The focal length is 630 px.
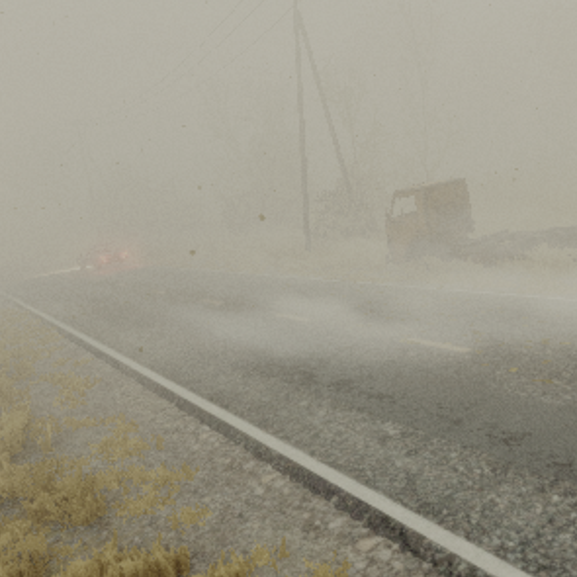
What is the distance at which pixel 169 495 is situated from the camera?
24.3 ft

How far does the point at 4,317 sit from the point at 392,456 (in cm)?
2300

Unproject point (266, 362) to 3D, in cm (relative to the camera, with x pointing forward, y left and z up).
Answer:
(1146, 35, -140)

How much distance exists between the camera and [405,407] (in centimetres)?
802

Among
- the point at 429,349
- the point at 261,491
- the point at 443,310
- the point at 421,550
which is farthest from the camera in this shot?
the point at 443,310

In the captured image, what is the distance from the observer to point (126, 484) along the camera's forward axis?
8.05m

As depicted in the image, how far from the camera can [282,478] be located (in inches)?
284

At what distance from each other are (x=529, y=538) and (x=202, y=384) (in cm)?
716

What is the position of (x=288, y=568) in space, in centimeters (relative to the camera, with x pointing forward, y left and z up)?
(552, -1, -254)

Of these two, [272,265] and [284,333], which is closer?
[284,333]

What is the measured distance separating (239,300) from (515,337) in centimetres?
995

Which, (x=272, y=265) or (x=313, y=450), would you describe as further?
(x=272, y=265)

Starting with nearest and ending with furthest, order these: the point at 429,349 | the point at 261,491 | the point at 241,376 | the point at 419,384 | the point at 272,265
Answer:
the point at 261,491
the point at 419,384
the point at 429,349
the point at 241,376
the point at 272,265

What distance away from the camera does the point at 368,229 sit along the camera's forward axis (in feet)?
97.2

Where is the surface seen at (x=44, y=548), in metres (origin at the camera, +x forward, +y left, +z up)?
(6.18, 2.36, -2.56)

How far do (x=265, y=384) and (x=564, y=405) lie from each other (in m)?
4.88

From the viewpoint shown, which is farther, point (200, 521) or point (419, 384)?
point (419, 384)
